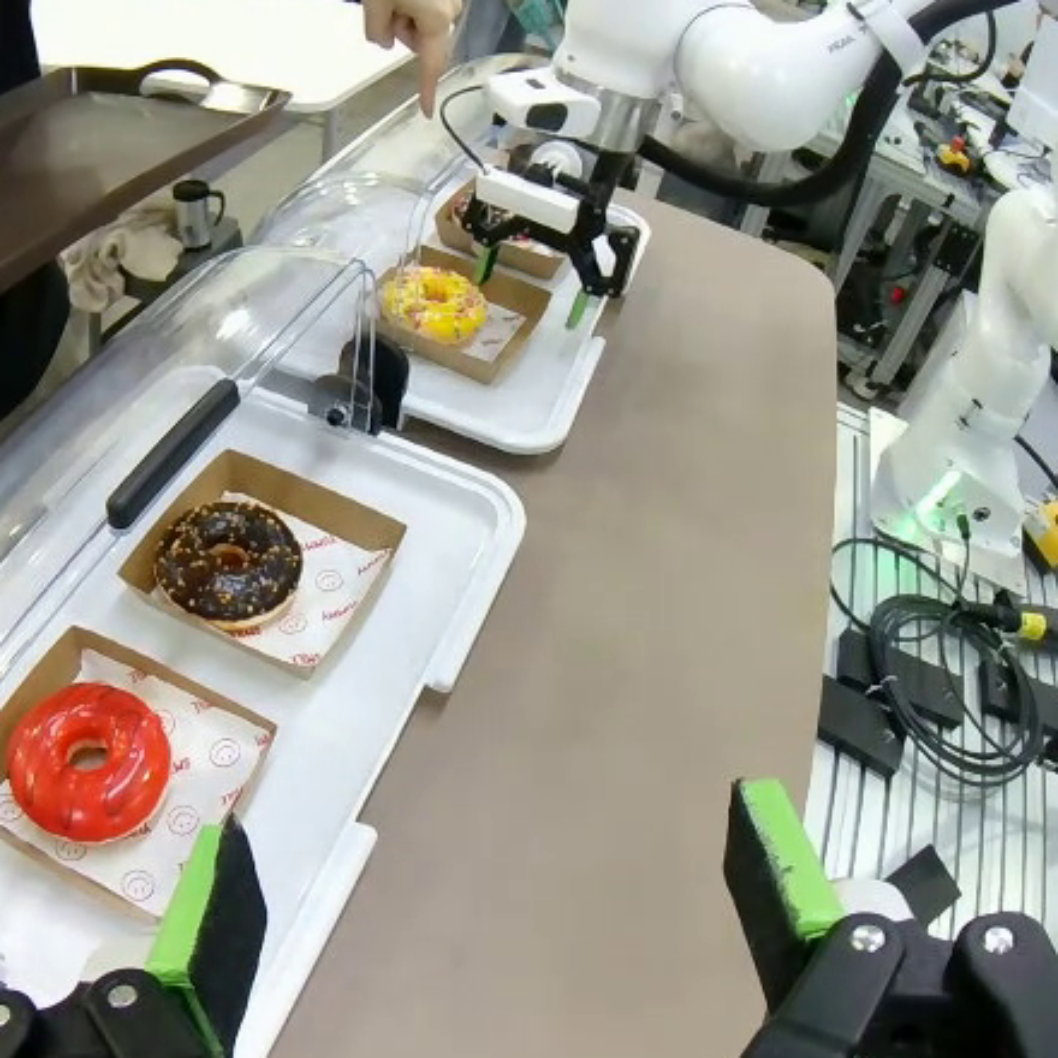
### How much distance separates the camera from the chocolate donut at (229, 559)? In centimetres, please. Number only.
53.6

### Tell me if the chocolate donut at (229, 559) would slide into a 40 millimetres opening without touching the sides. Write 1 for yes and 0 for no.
0

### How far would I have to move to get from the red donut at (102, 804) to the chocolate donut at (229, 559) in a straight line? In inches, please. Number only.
7.0

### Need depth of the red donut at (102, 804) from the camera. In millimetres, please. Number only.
421

